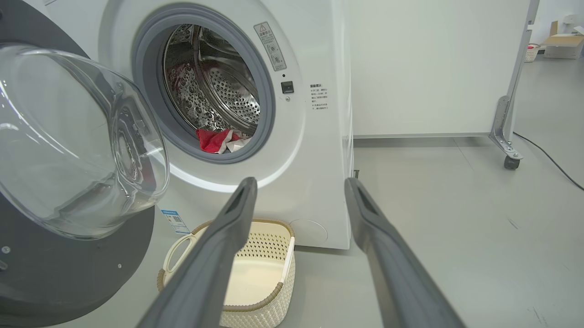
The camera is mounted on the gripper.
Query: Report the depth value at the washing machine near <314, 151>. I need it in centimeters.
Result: 43.3 cm
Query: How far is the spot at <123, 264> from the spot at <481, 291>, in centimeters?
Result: 68.3 cm
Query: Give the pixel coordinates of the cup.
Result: not found
